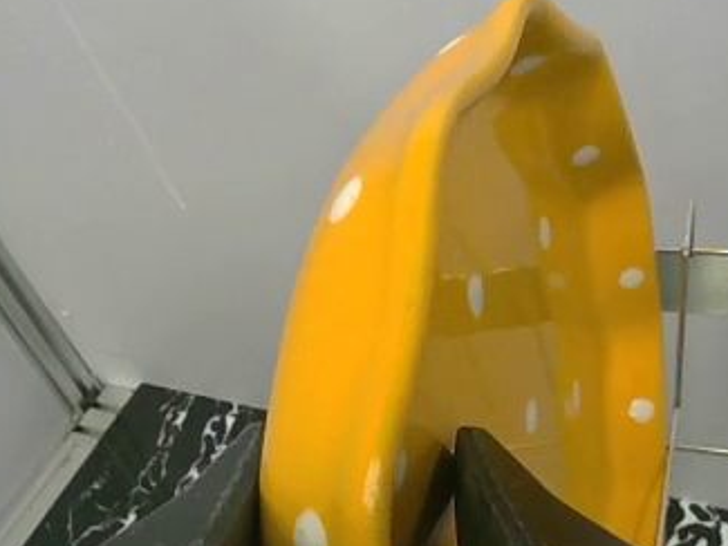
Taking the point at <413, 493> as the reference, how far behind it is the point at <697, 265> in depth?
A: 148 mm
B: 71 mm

A: 148 mm

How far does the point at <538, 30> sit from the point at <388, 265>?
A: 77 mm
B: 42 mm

A: 77 mm

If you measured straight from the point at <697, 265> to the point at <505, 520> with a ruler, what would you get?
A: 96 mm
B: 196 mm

B: 196 mm

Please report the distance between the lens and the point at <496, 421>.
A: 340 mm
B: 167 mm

B: 167 mm

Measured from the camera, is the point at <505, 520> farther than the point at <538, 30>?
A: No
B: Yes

A: No

